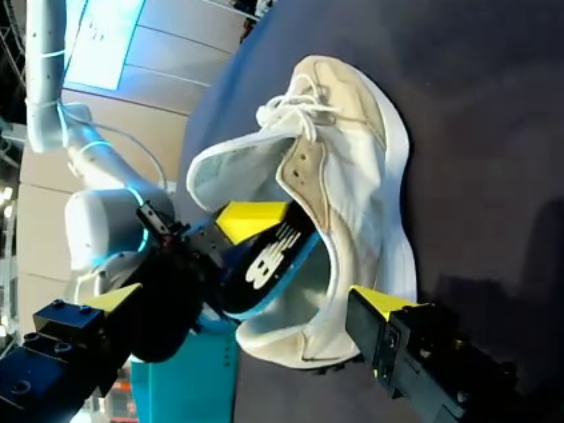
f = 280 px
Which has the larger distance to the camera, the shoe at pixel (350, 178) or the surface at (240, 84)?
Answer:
Ranking the shoe at pixel (350, 178) and the surface at (240, 84) by depth, the farther comes out as the surface at (240, 84).
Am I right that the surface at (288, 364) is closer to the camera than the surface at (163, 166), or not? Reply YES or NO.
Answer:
YES
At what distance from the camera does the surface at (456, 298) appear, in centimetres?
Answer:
Seen from the camera, the surface at (456, 298) lies at a depth of 16.3 cm.
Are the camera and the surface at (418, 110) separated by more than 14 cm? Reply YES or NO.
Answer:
YES
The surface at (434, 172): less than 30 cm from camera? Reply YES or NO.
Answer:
YES
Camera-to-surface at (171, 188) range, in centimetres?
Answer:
From the viewpoint of this photo, the surface at (171, 188) is 171.8 cm away.
